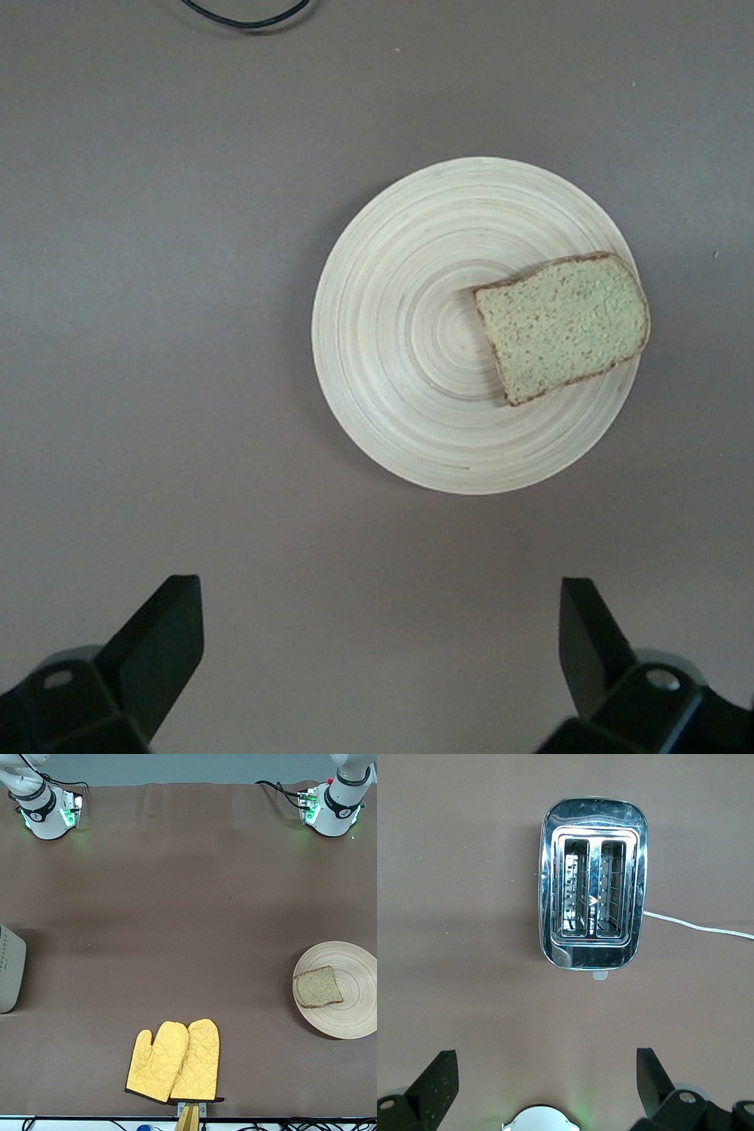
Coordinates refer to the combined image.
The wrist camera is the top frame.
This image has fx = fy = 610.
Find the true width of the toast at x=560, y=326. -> Measured across, the toast at x=560, y=326 comes to 5.7 in.
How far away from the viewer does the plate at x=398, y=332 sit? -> From the lens, the plate at x=398, y=332 is about 22.5 in away.
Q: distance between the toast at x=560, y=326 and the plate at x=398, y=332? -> The Euclidean distance from the toast at x=560, y=326 to the plate at x=398, y=332 measures 5.9 in.
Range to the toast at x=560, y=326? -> The toast at x=560, y=326 appears at a camera distance of 21.9 in.
